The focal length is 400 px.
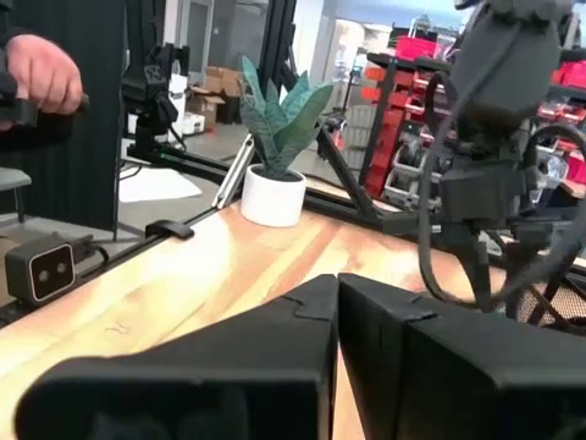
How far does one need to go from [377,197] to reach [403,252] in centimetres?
178.3

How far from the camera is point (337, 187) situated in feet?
2.647

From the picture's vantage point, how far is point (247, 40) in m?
4.087

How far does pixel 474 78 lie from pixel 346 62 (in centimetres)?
423.2

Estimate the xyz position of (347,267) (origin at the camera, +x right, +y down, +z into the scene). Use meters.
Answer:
(0.073, 0.063, 0.531)

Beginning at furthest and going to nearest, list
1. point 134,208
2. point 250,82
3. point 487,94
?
point 134,208, point 250,82, point 487,94

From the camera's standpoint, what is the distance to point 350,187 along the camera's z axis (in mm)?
670

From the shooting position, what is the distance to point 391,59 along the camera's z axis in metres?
2.305

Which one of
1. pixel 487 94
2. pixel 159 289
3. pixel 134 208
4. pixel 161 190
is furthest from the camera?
pixel 161 190

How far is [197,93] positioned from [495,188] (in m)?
3.971

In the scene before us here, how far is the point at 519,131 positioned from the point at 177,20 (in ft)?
14.808

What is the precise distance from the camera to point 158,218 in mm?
2323

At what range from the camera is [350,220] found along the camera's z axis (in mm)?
684

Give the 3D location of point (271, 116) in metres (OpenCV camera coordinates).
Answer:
(-0.031, -0.150, 0.577)

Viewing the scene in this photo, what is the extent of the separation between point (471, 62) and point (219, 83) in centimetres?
424.1

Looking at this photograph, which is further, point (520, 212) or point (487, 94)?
point (520, 212)

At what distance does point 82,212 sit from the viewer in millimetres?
2022

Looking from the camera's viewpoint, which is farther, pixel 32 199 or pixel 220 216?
pixel 32 199

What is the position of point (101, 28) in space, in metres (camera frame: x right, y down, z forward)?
(-0.797, -0.797, 1.646)

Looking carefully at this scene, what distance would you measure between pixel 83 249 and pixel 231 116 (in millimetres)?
4130

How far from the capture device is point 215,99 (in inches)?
158.81

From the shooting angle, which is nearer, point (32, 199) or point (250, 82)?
point (250, 82)

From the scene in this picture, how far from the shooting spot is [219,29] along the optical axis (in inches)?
161.21
